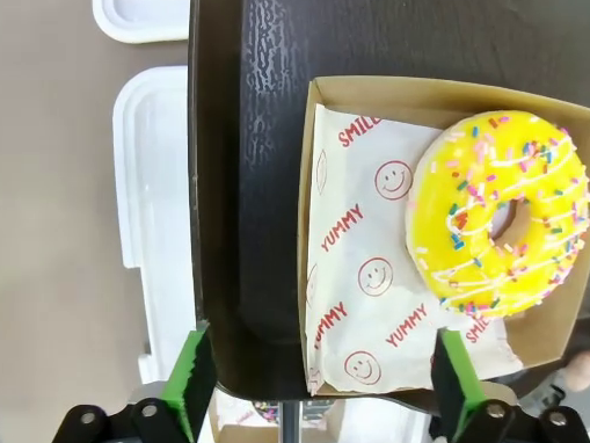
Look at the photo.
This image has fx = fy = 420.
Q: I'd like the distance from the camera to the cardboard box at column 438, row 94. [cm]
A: 14.7 centimetres
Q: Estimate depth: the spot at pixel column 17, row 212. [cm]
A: 37.0 centimetres
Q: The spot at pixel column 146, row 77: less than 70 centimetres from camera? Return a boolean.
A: true
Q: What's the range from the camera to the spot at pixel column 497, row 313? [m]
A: 0.166 metres
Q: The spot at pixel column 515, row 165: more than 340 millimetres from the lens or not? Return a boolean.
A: false
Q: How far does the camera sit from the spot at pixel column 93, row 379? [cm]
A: 42.7 centimetres
